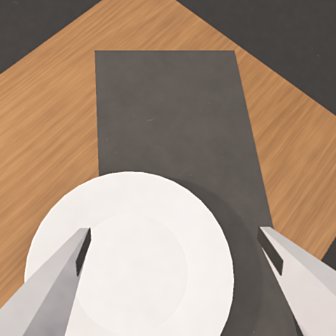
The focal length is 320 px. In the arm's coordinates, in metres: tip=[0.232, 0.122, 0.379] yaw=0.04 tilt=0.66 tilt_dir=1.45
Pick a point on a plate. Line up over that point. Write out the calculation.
Plate: at (141, 258)
Going straight down, the gripper lands at: (135, 270)
Offset right in the picture ≈ 0.009 m
Offset up in the picture ≈ 0.016 m
Picture right, in the arm's axes = (cos(yaw), sin(yaw)) = (cos(0.04), sin(0.04)) = (0.999, 0.040)
Picture up, in the arm's axes = (-sin(yaw), cos(yaw)) = (-0.040, 0.999)
Move = offset right * picture right + offset up * picture up = 0.009 * (0.999, 0.040) + 0.016 * (-0.040, 0.999) = (0.008, 0.016) m
Goal = tip + move = (0.232, 0.122) + (0.008, 0.016) = (0.240, 0.138) m
Length of the move = sqrt(0.008^2 + 0.016^2) = 0.018 m
Already lined up (within 0.02 m)? 0.018 < 0.02, so yes
